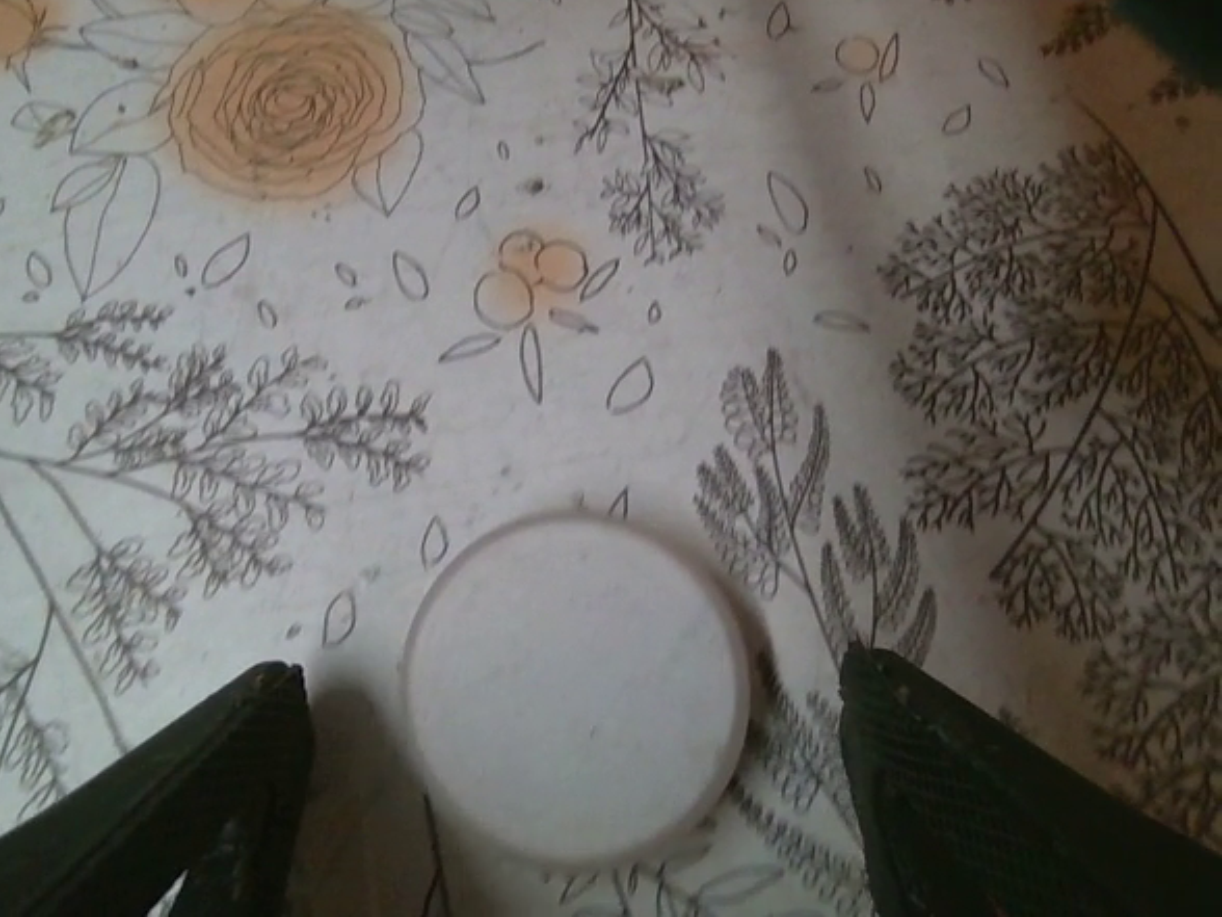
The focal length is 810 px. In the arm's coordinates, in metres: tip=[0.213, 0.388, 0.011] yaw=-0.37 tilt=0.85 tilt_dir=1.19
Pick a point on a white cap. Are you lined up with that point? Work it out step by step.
White cap: at (576, 687)
Going straight down, the gripper lands at: (576, 697)
Error right in the picture ~ 0.000 m
Error up in the picture ~ 0.001 m
Picture right, in the arm's axes = (cos(yaw), sin(yaw)) = (cos(-0.37), sin(-0.37)) = (0.932, -0.362)
Picture up, in the arm's axes = (-sin(yaw), cos(yaw)) = (0.362, 0.932)
Move = error right * picture right + error up * picture up = 0.000 * (0.932, -0.362) + 0.001 * (0.362, 0.932) = (0.000, 0.001) m
Target = tip + move = (0.213, 0.388) + (0.000, 0.001) = (0.213, 0.389) m
Length of the move = sqrt(0.000**2 + 0.001**2) = 0.001 m
Lined up (within 0.02 m)? 0.001 < 0.02, so yes
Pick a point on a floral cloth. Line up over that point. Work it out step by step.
Floral cloth: at (310, 356)
Going straight down, the gripper lands at: (576, 697)
Error right in the picture ~ -0.037 m
Error up in the picture ~ 0.046 m
Picture right, in the arm's axes = (cos(yaw), sin(yaw)) = (cos(-0.37), sin(-0.37)) = (0.932, -0.362)
Picture up, in the arm's axes = (-sin(yaw), cos(yaw)) = (0.362, 0.932)
Move = error right * picture right + error up * picture up = -0.037 * (0.932, -0.362) + 0.046 * (0.362, 0.932) = (-0.018, 0.056) m
Target = tip + move = (0.213, 0.388) + (-0.018, 0.056) = (0.195, 0.444) m
Length of the move = sqrt((-0.018)**2 + 0.056**2) = 0.059 m
Lined up already (within 0.02 m)? 0.059 >= 0.02, so no
